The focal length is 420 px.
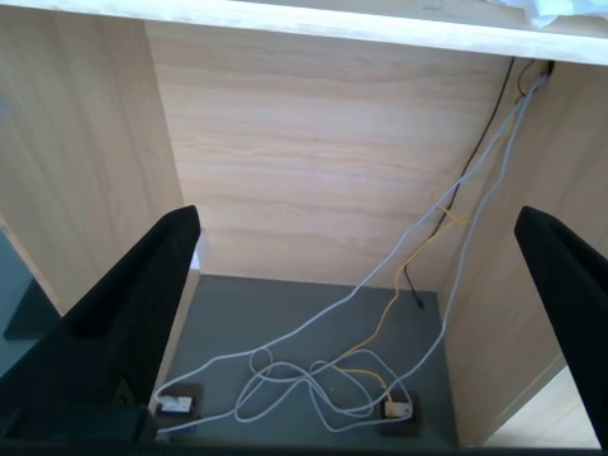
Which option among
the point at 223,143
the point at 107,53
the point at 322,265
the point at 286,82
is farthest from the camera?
the point at 322,265

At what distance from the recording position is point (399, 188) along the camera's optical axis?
0.978 metres

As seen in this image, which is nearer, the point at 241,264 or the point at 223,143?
the point at 223,143

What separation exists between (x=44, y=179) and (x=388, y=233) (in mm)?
752

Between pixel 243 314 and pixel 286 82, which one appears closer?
pixel 286 82

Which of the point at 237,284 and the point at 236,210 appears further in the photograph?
the point at 237,284

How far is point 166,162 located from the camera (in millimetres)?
935

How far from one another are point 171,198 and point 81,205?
338 mm

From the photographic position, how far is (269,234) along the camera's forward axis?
1116 mm

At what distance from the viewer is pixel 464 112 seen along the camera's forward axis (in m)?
0.834

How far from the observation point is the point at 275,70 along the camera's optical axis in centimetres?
81.8

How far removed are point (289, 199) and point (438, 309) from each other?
52.6cm

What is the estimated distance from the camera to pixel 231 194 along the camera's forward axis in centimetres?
103.3

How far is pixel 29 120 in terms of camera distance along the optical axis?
20.83 inches

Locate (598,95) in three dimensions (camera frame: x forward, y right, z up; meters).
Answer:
(0.591, 0.420, 0.189)

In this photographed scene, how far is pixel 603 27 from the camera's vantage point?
0.284 m

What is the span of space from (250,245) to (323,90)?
0.479 meters

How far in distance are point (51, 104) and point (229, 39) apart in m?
0.345

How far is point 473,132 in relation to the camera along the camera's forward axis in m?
0.862

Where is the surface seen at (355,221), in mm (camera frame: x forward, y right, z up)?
(1060, 128, 15)

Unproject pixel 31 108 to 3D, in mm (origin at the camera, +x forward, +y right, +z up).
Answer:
(531, -322, 142)

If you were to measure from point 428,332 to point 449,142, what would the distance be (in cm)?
52.6

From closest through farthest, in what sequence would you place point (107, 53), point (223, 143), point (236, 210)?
point (107, 53), point (223, 143), point (236, 210)
